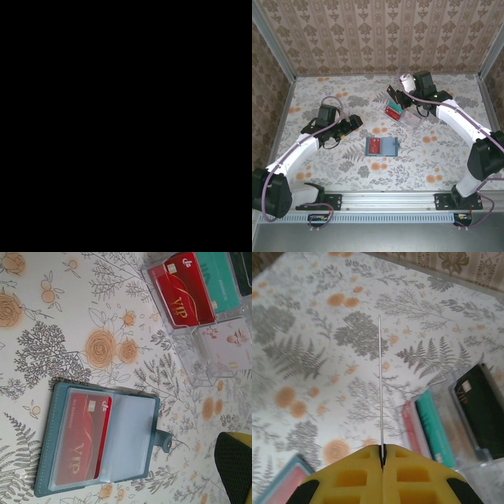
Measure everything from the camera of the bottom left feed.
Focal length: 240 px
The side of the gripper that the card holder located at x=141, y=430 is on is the right.
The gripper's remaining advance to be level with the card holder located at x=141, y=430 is 15.2 centimeters.
